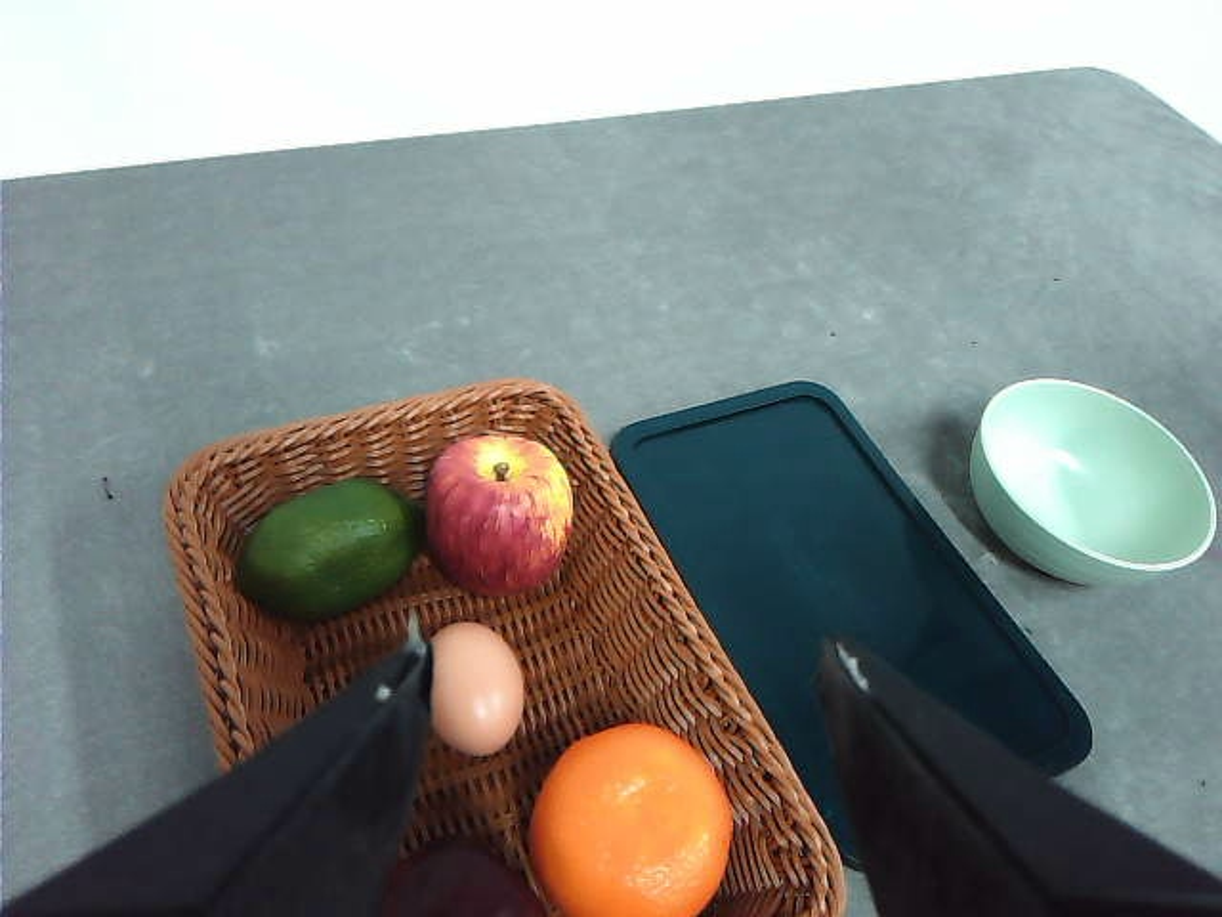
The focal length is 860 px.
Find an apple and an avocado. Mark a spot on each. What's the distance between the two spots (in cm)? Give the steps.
Apple: at (501, 512), depth ≈ 38.8 cm
Avocado: at (331, 547), depth ≈ 38.3 cm
Offset across the image ≈ 7.5 cm
Depth offset = 38.8 - 38.3 = 0.5 cm
Straight-line distance = √(offset across the image² + depth offset²) = √(7.5² + 0.5²) = 7.5 cm
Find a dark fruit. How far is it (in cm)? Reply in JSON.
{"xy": [459, 885], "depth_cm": 29.8}
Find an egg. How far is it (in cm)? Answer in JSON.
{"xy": [476, 688], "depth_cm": 36.5}
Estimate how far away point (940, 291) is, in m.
0.686
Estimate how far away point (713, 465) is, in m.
0.527
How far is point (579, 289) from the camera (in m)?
0.620
